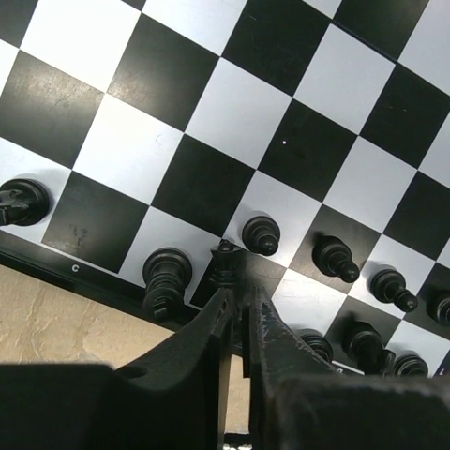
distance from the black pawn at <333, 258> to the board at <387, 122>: 6.1 centimeters.
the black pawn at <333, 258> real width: 2.1 centimeters.
